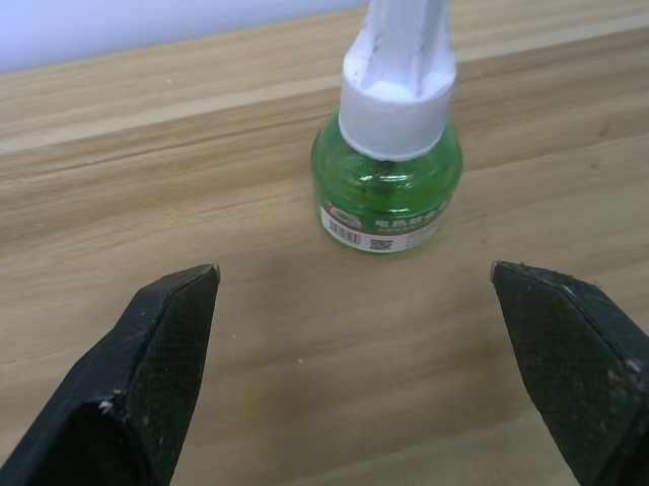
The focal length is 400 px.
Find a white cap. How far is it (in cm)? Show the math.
Location: (392, 122)
Edges: (343, 73), (453, 83)
Size in the image = √((453 - 343)² + (83 - 73)²) = 110 px
Real size ≈ 2.3 cm
Depth = focal length · real size / size in the image = 400 · 2.3 / 110 = 8.4 cm
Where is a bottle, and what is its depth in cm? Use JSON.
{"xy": [386, 154], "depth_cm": 9.8}
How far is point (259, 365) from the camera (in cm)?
11.1
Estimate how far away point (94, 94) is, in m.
0.184
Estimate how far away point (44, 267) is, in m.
0.134
